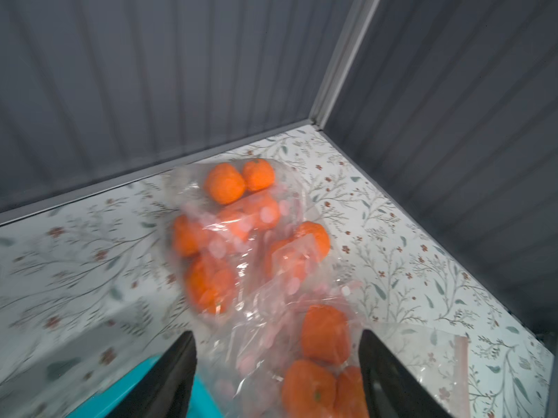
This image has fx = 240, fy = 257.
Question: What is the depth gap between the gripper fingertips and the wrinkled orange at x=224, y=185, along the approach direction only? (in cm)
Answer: 30.4 cm along the approach axis.

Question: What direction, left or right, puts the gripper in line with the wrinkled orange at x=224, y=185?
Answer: Looks like left.

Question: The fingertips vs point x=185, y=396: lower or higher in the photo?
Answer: The fingertips are higher in the photo.

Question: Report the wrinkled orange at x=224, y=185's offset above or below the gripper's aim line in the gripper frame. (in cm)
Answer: It's 5.7 cm down.

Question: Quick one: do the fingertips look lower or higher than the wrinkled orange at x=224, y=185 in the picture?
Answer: In the picture, the fingertips appear lower than the wrinkled orange at x=224, y=185.

